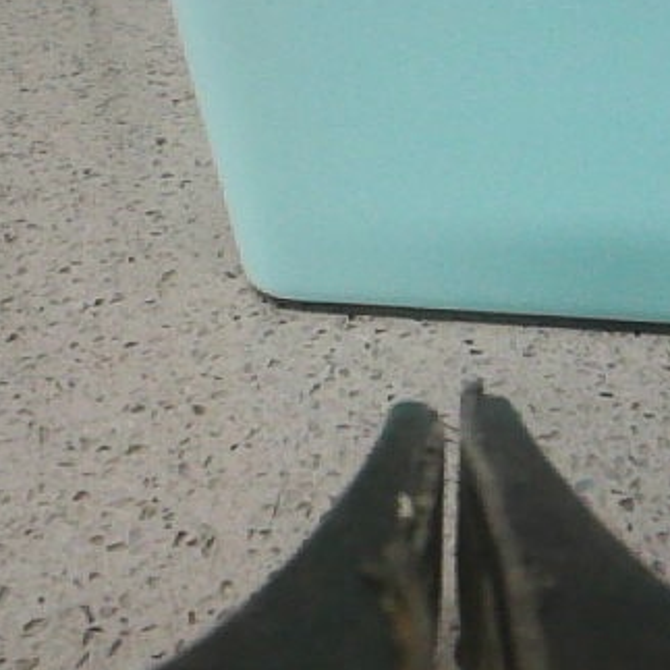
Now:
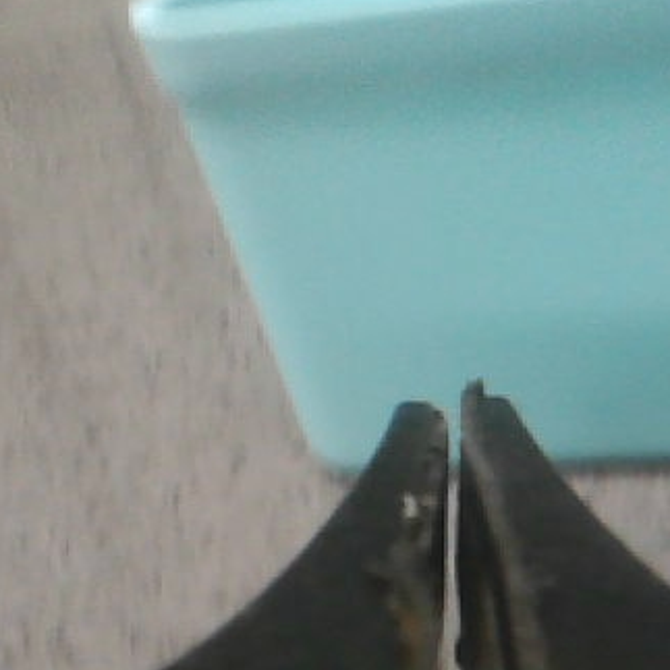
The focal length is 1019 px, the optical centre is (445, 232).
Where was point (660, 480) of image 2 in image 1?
[605, 340]
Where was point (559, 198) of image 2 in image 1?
[546, 32]
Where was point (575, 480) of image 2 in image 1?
[519, 333]
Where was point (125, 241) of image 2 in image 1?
[54, 49]
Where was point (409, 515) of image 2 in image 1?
on the gripper
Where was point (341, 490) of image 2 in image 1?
[276, 323]
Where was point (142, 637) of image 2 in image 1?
[57, 451]
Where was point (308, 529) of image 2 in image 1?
[239, 359]
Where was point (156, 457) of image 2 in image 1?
[80, 273]
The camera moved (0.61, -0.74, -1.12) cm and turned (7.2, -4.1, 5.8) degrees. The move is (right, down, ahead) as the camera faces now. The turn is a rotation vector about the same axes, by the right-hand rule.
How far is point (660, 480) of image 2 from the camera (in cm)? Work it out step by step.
Same point in image 1: (605, 340)
Lens distortion: small
Corrected for the turn = (605, 340) rotated by (-7.2, 4.1, -5.8) degrees = (702, 453)
Disparity in x = 702 − 660 = 42 px
Pixels from centre = 702 − 445 = 257 px
Depth = (focal length × move right − pixels from centre × move ahead) ÷ disparity = (1019 × 0.61 − 257 × (-1.12)) ÷ 42 = (621.59 − (-287.84)) ÷ 42 = 909.43 ÷ 42 = 21.7 cm
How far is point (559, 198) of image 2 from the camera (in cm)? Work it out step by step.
Same point in image 1: (546, 32)
Lens distortion: small
Corrected for the turn = (546, 32) rotated by (-7.2, 4.1, -5.8) degrees = (604, 148)
Disparity in y = 148 − 198 = -50 px
Pixels from centre = 148 − 232 = -84 px
Depth = (focal length × move down − pixels from centre × move ahead) ÷ disparity = (1019 × (-0.74) − (-84) × (-1.12)) ÷ (-50) = (-754.06 − 94.08) ÷ (-50) = -848.14 ÷ (-50) = 17.0 cm
